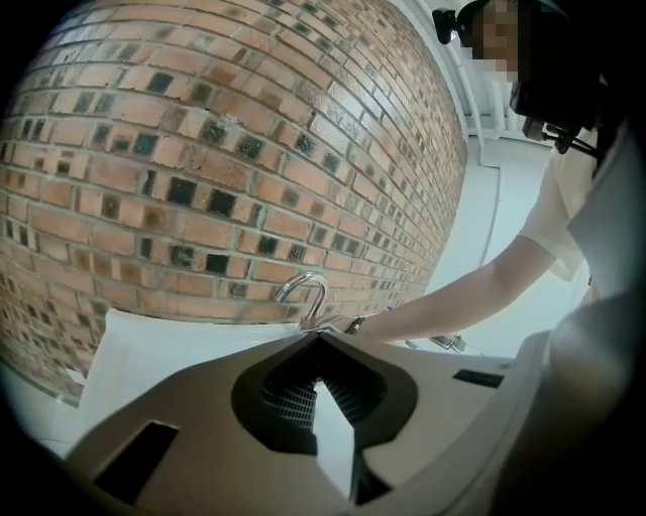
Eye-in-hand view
Looking at this photo, is the chrome curved faucet near (321, 287) farther from the camera than the surface at (343, 275)? Yes or no?

No

What's the depth to the surface at (289, 333)?

I'd estimate 0.436 metres.

Camera distance of the surface at (230, 308)?

The camera is 0.337 metres from the surface at (230, 308).

Which is nearer to the camera, would you say: the surface at (230, 320) or the surface at (432, 254)?

Closer: the surface at (230, 320)

What distance separates the surface at (260, 218) from the camera?

It's 0.306 metres away.

